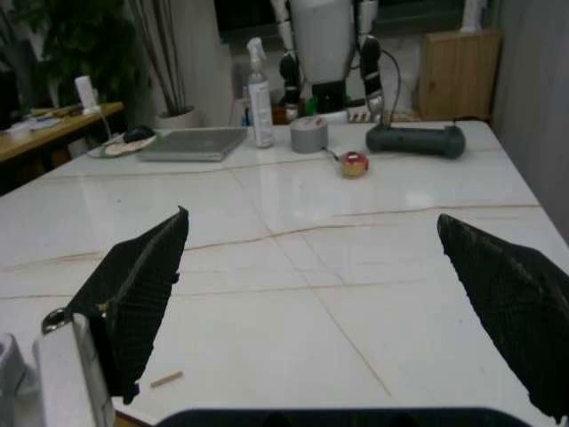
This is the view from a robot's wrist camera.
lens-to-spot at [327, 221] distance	517 millimeters
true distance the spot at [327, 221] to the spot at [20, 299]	526 millimeters
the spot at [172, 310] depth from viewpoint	406 millimeters
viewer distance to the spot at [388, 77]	2246 millimeters
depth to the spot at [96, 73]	2443 millimeters
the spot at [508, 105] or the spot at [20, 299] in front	The spot at [20, 299]
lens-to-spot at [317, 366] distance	315 millimeters
